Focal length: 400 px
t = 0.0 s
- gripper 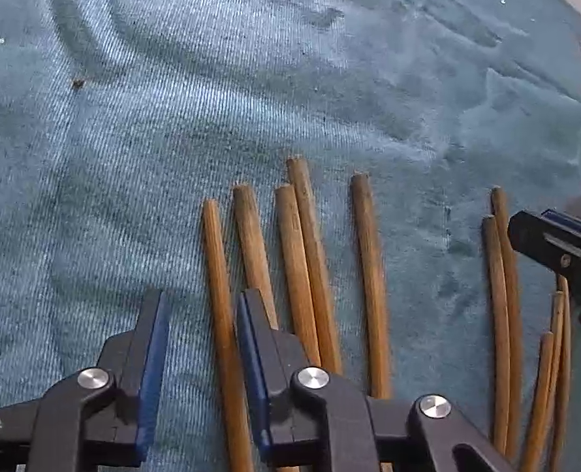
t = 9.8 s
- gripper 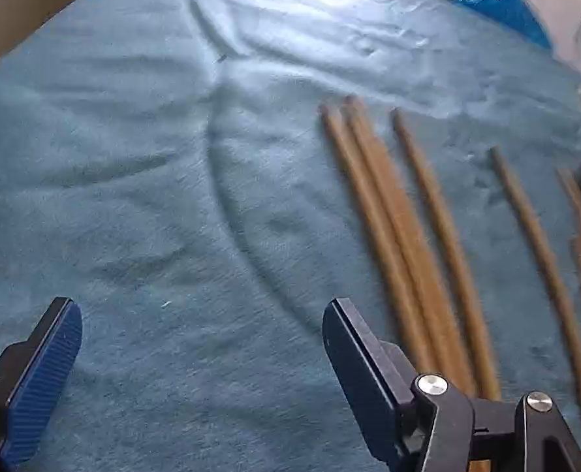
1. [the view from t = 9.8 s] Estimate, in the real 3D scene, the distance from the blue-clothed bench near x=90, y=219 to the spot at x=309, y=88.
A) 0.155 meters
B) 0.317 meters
A
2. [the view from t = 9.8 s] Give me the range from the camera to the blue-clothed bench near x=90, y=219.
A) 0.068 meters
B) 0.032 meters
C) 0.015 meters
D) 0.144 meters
D
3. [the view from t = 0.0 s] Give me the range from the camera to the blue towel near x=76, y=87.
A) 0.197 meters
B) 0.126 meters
B
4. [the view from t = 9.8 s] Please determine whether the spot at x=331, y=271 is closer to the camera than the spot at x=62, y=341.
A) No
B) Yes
A
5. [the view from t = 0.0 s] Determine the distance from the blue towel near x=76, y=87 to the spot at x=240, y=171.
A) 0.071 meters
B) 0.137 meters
A
